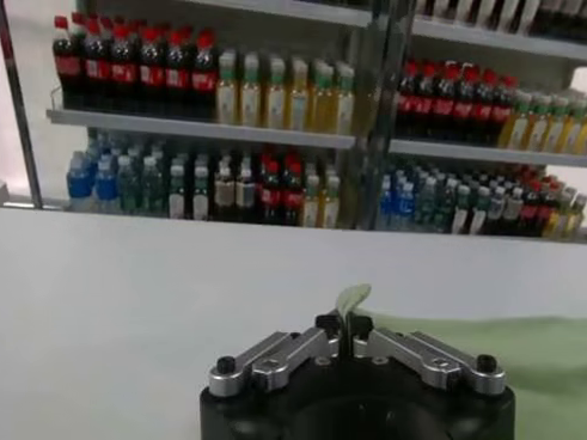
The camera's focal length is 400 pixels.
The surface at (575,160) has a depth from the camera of 135.3 centimeters.
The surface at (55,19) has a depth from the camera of 112.4 centimeters.
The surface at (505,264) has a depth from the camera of 46.3 centimeters.
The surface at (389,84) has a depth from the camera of 109.3 centimeters.
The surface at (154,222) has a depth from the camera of 45.9 centimeters.
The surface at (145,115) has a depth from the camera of 118.6 centimeters.
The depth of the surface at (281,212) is 136.2 centimeters.
